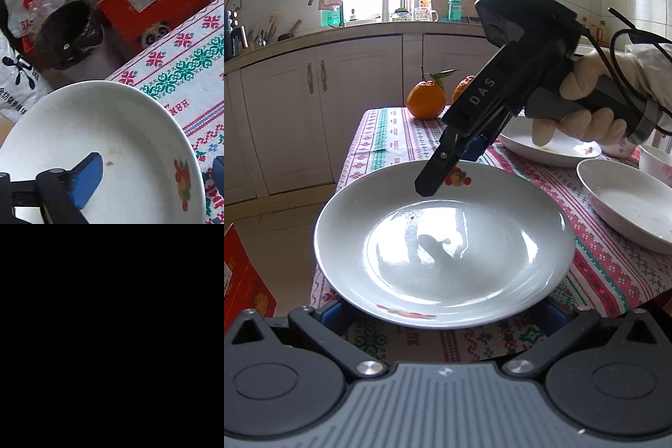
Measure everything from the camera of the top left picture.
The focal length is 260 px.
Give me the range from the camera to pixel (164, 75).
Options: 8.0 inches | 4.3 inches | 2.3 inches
8.0 inches
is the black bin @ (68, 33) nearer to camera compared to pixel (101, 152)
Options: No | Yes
No
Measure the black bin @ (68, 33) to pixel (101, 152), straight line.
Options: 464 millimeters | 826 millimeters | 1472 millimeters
826 millimeters
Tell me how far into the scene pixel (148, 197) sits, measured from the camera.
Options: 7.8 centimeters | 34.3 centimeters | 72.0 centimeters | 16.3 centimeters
16.3 centimeters
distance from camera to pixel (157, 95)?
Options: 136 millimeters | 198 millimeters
198 millimeters
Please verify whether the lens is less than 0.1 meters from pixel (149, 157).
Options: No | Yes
No
